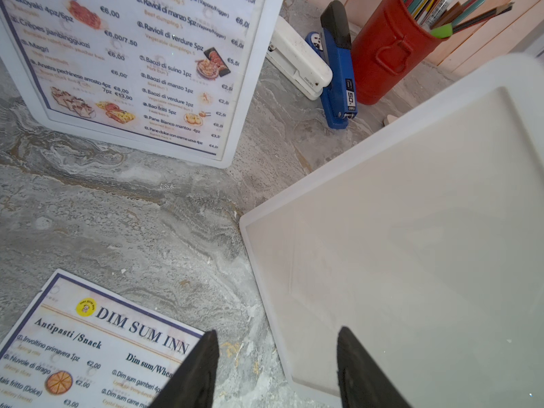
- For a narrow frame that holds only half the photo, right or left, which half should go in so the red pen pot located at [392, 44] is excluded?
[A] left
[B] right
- [A]
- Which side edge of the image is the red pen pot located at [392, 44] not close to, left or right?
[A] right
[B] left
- [B]
